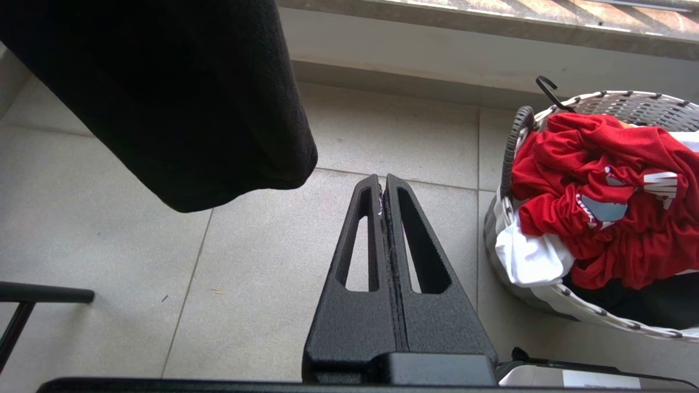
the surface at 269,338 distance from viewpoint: 71.3 centimeters
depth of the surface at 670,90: 77.1 centimeters
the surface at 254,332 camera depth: 71.6 centimeters
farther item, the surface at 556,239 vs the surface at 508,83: the surface at 508,83
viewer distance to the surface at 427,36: 73.6 centimeters
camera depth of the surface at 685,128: 52.5 centimeters
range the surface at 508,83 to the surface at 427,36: 24.0 centimeters
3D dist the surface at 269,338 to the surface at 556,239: 54.9 centimeters
